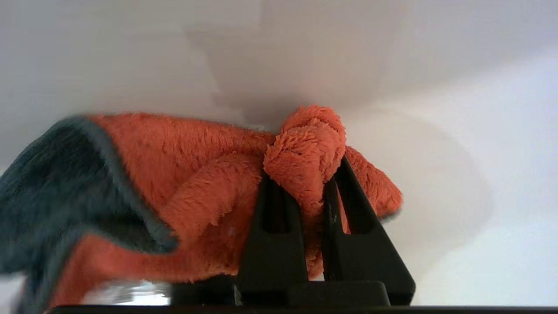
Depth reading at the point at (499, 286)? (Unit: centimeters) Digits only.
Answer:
16.4
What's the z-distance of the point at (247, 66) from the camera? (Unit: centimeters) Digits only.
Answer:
12.5
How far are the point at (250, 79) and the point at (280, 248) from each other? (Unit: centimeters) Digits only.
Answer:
8.1
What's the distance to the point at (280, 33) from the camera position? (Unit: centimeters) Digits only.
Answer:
11.6
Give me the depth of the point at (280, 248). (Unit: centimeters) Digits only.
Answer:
7.8
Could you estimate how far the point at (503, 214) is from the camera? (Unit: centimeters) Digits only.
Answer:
16.6
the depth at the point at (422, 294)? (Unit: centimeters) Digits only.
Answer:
16.3
